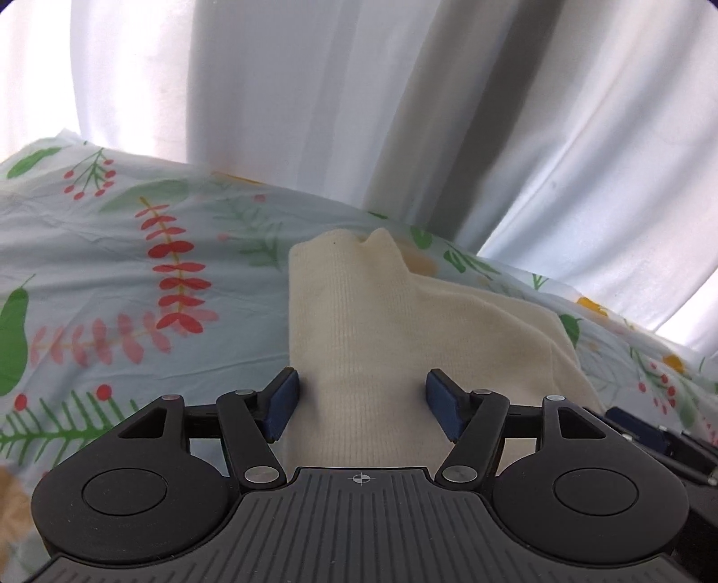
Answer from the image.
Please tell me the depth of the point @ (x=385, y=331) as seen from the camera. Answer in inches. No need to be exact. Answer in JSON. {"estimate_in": 6}
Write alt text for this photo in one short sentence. A black robot gripper reaches towards a folded piece of cloth on a plant-patterned sheet.
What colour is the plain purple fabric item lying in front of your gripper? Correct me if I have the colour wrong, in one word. Cream
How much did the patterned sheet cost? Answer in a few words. Can't tell from the photo.
